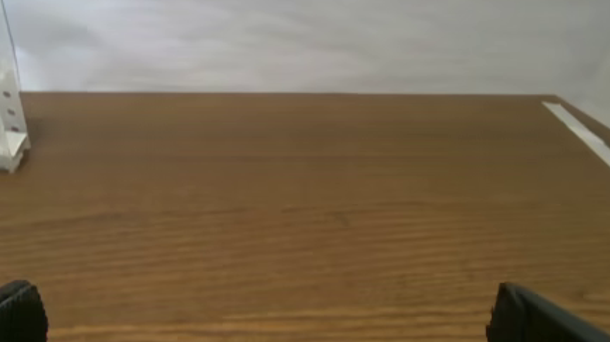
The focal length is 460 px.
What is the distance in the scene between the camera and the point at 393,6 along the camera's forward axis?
609 millimetres

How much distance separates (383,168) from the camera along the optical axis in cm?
50.1

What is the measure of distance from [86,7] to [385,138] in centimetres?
38.9

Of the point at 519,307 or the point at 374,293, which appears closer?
the point at 519,307

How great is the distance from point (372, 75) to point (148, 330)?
0.479m

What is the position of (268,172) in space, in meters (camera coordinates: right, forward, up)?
(-0.038, 0.469, -0.002)

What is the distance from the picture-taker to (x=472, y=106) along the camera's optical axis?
2.230ft

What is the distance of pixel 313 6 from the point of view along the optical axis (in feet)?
1.922

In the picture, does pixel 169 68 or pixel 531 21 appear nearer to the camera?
pixel 169 68

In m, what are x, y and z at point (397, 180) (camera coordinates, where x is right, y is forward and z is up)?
(0.094, 0.482, -0.010)

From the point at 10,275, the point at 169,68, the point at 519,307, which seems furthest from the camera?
the point at 169,68

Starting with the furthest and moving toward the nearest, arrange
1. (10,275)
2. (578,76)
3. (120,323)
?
(578,76)
(10,275)
(120,323)

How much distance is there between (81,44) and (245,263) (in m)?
0.379

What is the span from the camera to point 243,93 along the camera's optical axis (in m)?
0.627

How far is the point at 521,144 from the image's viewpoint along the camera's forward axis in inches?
23.18

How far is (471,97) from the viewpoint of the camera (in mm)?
706

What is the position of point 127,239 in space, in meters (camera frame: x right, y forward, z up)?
(-0.143, 0.359, -0.056)

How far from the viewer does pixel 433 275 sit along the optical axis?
37.0cm

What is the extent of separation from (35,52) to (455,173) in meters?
0.516

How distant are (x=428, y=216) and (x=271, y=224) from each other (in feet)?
0.489

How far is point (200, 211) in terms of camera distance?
15.75 inches

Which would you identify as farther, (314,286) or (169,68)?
(169,68)
